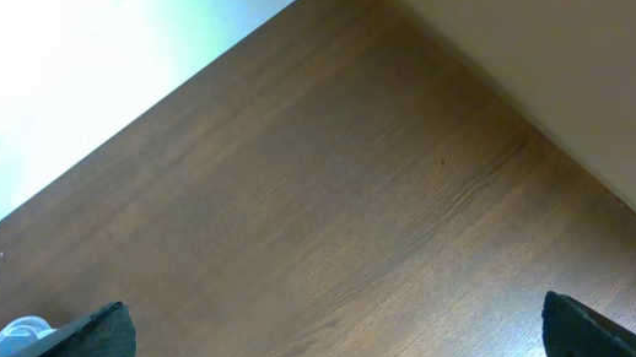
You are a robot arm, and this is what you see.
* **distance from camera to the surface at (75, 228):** 57 centimeters
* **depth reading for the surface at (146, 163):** 59 centimeters
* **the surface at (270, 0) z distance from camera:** 62 centimeters
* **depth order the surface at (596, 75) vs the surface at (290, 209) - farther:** the surface at (290, 209)
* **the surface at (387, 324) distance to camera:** 48 centimeters
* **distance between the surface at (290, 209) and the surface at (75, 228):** 31 centimeters
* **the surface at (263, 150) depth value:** 58 centimeters
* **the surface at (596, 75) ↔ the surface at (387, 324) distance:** 37 centimeters
